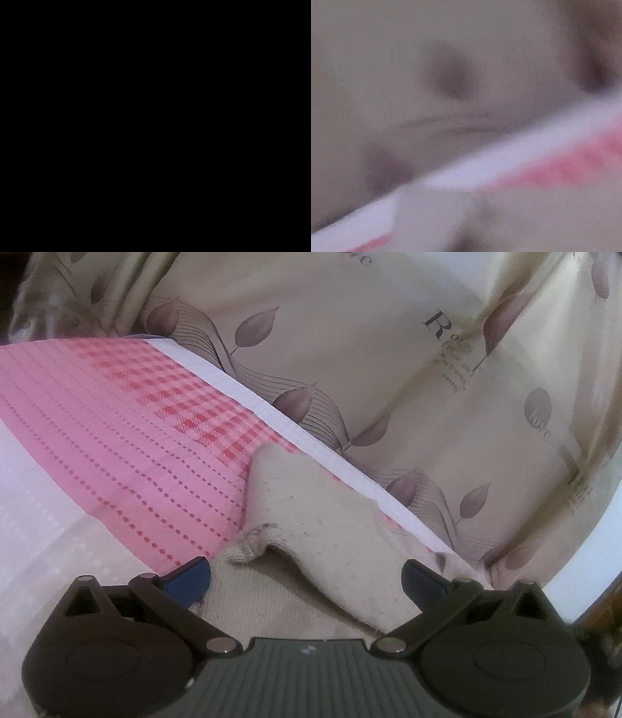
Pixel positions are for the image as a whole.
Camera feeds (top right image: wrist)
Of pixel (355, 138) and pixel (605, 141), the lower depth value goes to pixel (605, 141).
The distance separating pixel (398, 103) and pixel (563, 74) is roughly 0.19 m.
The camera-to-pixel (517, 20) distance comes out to 0.36 m.
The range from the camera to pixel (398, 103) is 0.39 m.
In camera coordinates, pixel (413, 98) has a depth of 0.39 m.
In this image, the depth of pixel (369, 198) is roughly 0.43 m.
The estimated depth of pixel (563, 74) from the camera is 0.38 m.
